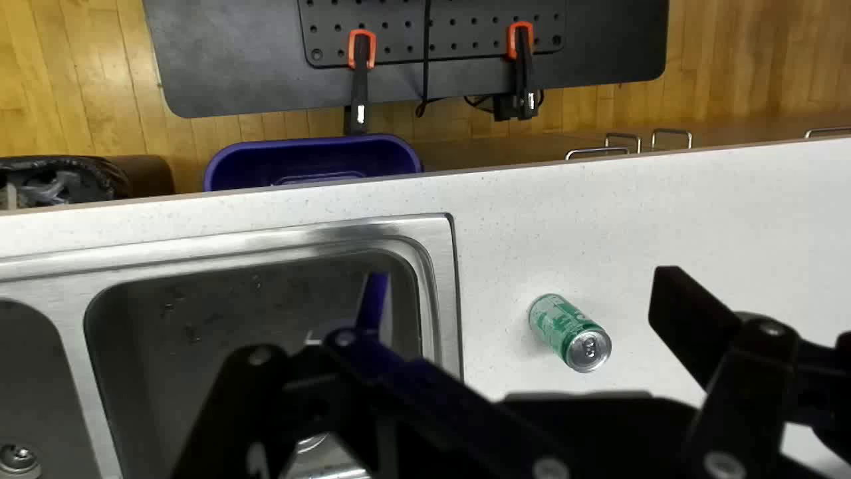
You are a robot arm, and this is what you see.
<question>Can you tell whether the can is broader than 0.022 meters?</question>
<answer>Yes.</answer>
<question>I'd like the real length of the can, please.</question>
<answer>0.110 meters.</answer>
